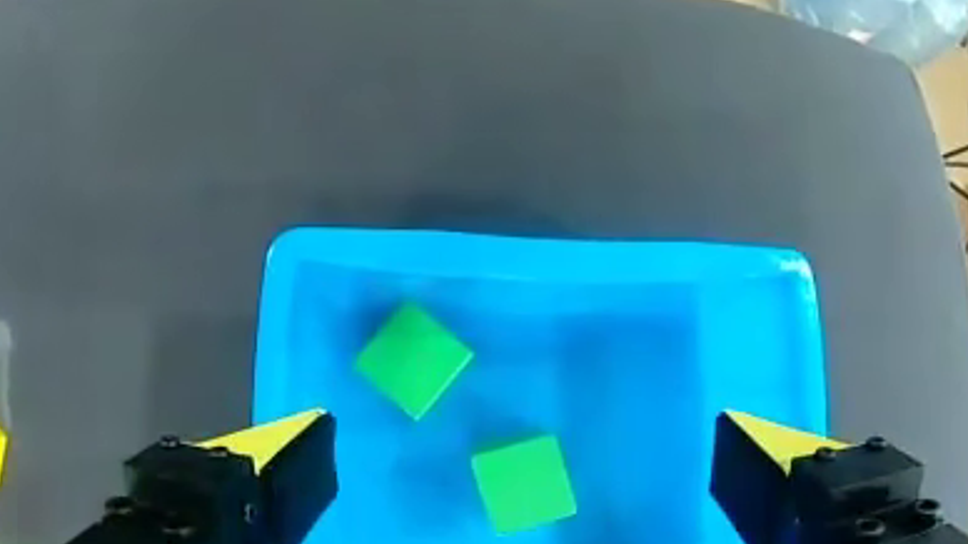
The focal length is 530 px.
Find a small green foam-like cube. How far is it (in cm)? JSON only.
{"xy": [412, 358], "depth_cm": 16.8}
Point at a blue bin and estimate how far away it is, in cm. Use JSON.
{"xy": [662, 328], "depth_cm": 21.2}
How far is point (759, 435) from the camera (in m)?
0.09
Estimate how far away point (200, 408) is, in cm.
17.3
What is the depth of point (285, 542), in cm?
7.8
